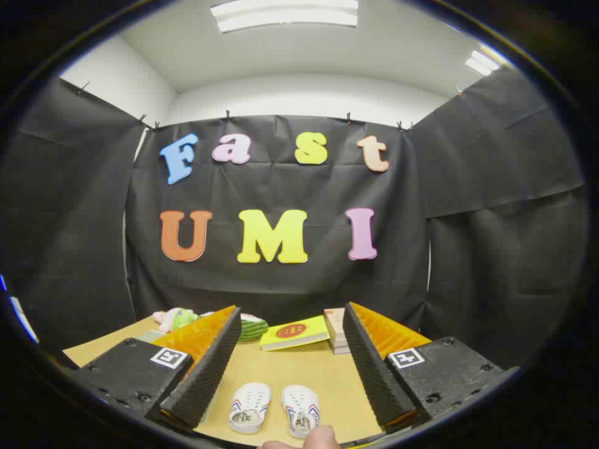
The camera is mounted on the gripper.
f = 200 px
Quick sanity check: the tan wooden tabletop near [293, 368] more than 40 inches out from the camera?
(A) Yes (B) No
(B)
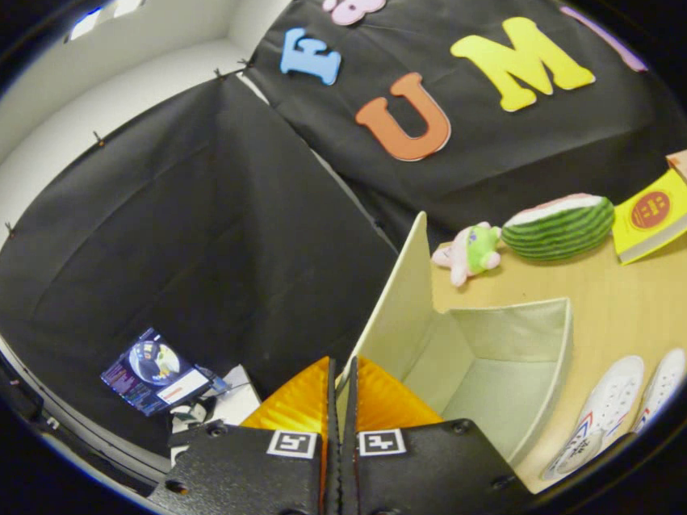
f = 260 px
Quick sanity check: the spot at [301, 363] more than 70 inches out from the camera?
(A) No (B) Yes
(A)
